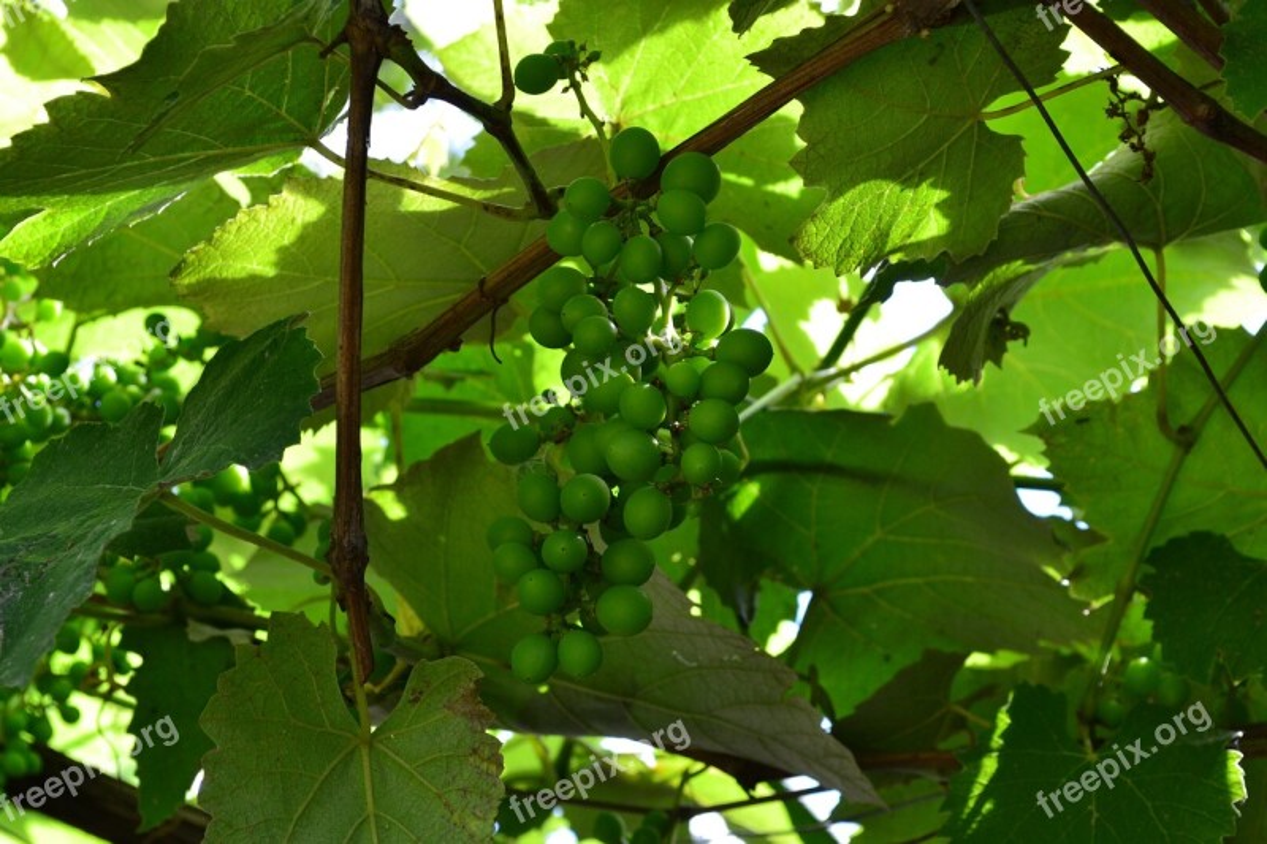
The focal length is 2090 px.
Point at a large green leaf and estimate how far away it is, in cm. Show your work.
Location: (632, 665)
Edge pixels: (366, 513), (870, 798)
Size in pixels = sqrt((870 - 366)**2 + (798 - 513)**2) = 579 px
Actual size ~ 18.4 cm
Distance = focal length * actual size / size in pixels = 2090 * 18.4 / 579 = 66.4 cm
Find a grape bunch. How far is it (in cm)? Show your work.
Location: (621, 402)
Edge pixels: (564, 669), (678, 155)
Size in pixels = sqrt((678 - 564)**2 + (669 - 155)**2) = 526 px
Actual size ~ 14.2 cm
Distance = focal length * actual size / size in pixels = 2090 * 14.2 / 526 = 56.4 cm
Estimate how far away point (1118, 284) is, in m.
0.84
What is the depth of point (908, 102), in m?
0.61
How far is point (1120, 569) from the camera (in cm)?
72.1
